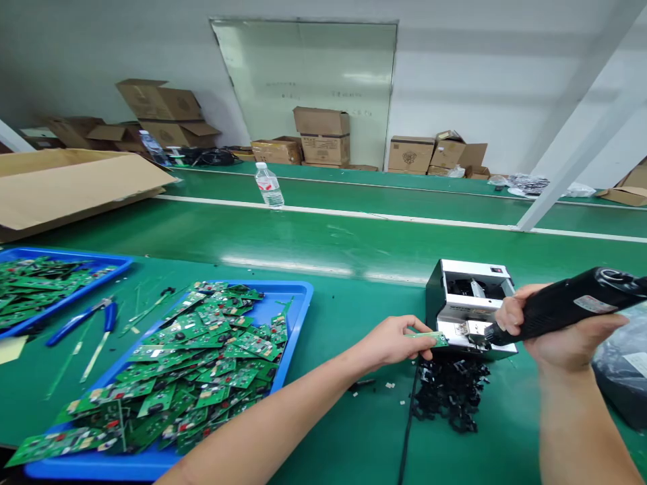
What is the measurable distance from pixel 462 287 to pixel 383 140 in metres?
3.141

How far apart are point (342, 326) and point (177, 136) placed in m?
3.899

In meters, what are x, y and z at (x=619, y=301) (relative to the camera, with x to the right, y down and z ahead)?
(0.220, 0.060, 0.107)

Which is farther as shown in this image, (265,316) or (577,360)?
(265,316)

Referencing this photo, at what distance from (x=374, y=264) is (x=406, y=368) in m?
0.324

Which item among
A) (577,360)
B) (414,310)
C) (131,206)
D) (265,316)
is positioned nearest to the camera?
(577,360)

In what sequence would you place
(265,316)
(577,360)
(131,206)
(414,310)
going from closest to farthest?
1. (577,360)
2. (414,310)
3. (265,316)
4. (131,206)

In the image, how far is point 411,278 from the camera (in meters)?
0.519

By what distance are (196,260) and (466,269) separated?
0.703 meters

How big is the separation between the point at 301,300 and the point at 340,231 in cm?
36.1

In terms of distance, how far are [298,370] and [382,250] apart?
0.420 metres

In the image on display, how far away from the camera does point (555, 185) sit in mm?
511

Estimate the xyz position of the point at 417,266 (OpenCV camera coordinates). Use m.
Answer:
(0.273, 0.091, 0.565)

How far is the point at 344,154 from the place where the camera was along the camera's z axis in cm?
271.5

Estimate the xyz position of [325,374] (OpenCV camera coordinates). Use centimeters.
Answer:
(0.6, 21.1, 26.4)

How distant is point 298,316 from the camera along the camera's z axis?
43.9 cm

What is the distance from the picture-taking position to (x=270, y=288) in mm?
528

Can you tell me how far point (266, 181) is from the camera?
86.2cm

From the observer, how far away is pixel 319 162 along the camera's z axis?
2759 millimetres

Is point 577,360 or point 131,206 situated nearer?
point 577,360

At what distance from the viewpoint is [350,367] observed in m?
0.262

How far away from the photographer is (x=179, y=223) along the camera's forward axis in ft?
3.036
